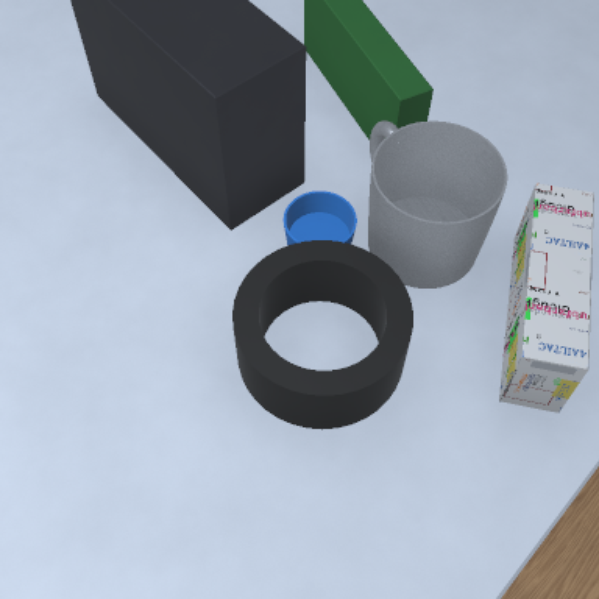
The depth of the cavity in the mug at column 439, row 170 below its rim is 7.1 centimetres.
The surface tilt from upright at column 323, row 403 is 1 deg.
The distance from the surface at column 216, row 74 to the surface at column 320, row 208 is 13.6 centimetres.
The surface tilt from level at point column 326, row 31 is 90 deg.
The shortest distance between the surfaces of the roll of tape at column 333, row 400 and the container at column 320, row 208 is 1.1 centimetres.
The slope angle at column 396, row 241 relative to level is 87 deg.
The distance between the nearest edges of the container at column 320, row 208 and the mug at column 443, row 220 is 0.8 centimetres.
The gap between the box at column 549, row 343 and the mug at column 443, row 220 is 2.1 centimetres.
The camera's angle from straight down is 32 deg.
